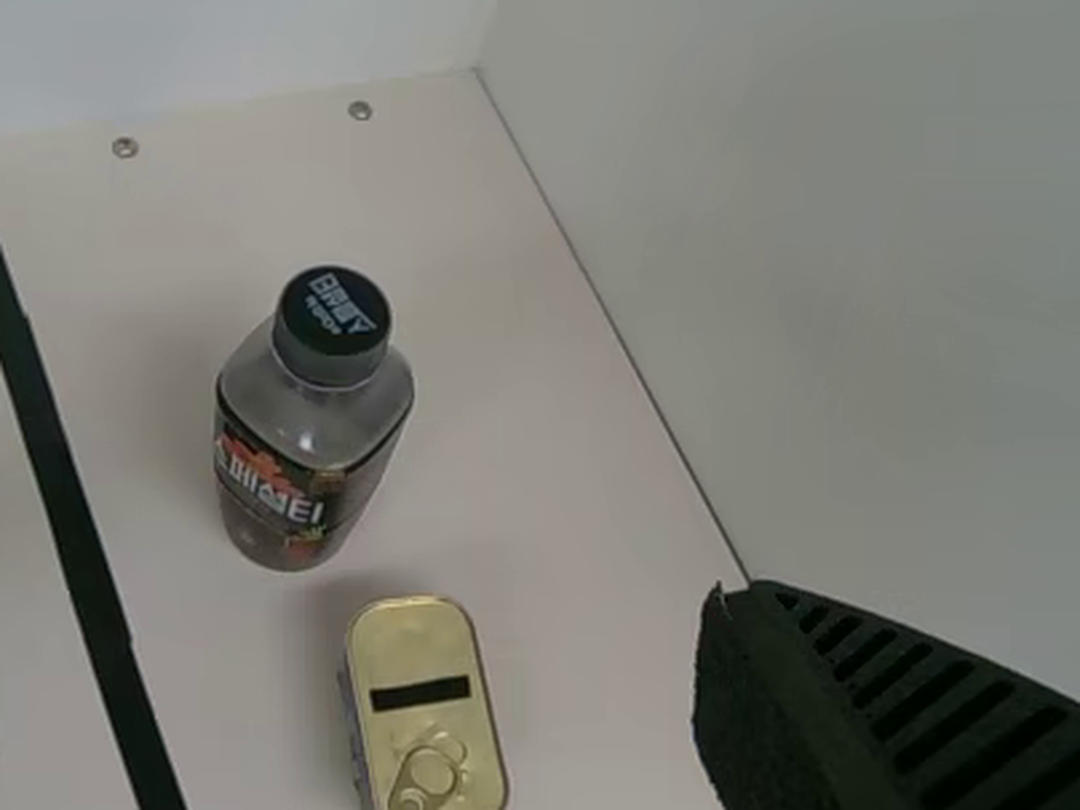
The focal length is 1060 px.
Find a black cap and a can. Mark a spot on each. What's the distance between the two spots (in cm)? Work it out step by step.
Black cap: at (332, 319), depth ≈ 35.9 cm
Can: at (426, 749), depth ≈ 42.8 cm
Difference across the image ≈ 16.4 cm
Depth difference = 42.8 - 35.9 = 6.9 cm
Total distance = √(difference across the image² + depth difference²) = √(16.4² + 6.9²) = 17.8 cm
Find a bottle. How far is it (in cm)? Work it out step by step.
Location: (314, 394)
Opposite edges: (220, 373), (389, 458)
Size in pixels = √((389 - 220)² + (458 - 373)²) = 189 px
True size ≈ 7.2 cm
Distance = focal length · true size / size in pixels = 1060 · 7.2 / 189 = 40.4 cm
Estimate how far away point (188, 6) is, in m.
0.534
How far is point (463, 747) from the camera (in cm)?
43.2
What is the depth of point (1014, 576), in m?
0.407
